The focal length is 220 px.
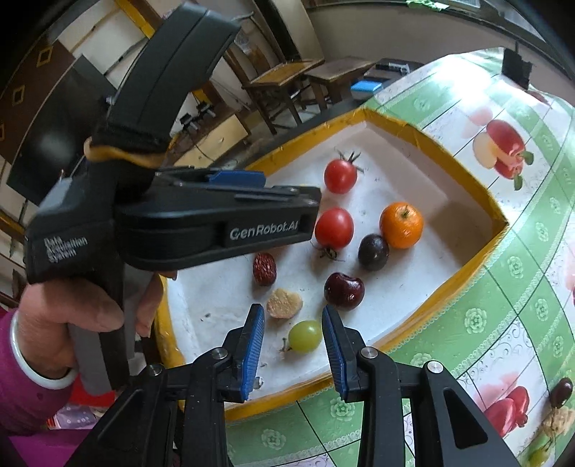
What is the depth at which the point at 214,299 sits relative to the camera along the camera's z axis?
212mm

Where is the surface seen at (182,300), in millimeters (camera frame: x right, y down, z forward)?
(-120, 51, 223)

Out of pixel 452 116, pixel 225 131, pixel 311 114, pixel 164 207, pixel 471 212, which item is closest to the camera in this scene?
pixel 164 207

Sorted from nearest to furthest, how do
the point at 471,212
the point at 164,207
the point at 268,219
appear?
the point at 164,207, the point at 268,219, the point at 471,212

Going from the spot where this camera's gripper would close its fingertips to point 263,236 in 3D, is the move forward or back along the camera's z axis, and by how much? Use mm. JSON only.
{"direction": "back", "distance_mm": 46}

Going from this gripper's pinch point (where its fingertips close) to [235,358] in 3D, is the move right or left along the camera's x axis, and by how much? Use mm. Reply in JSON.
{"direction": "left", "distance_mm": 22}

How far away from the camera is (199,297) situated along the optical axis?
0.719 feet

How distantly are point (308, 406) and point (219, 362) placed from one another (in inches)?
4.59

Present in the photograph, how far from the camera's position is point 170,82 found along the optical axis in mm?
45

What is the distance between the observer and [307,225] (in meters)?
0.101

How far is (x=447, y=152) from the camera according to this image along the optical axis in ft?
0.426

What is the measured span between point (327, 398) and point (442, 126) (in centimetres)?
28.9

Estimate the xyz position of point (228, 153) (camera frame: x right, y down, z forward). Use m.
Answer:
(-0.483, -0.798, 1.563)

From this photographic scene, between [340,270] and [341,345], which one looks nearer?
[341,345]

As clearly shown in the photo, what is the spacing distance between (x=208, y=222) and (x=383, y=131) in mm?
213

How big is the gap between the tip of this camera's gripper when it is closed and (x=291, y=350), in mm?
57

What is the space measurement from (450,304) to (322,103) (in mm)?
1411

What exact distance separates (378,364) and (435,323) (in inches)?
4.14

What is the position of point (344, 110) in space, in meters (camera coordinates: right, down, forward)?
(0.078, -0.205, 0.259)

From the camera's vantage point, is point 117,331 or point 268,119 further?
point 268,119

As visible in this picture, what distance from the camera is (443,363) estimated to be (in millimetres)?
122

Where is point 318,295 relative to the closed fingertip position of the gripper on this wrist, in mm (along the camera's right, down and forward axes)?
(23, -3, 48)

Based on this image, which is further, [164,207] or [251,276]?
[251,276]

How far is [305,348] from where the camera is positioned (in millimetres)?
150

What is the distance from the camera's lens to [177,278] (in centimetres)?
23.7

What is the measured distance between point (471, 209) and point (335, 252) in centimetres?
12.8

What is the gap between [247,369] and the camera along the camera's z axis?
0.241 ft
